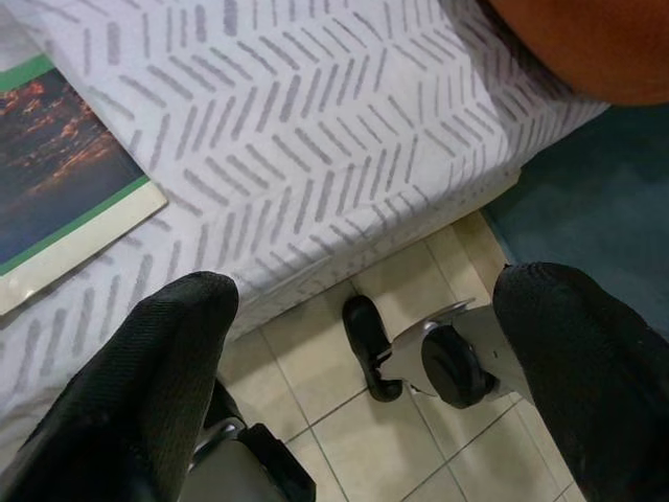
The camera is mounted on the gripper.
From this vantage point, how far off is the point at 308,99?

30.6 cm from the camera.

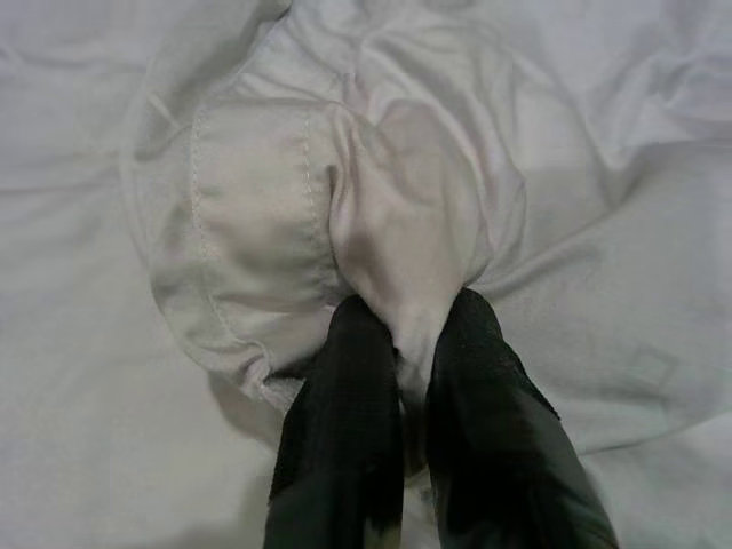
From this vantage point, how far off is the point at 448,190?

9.1 cm from the camera.

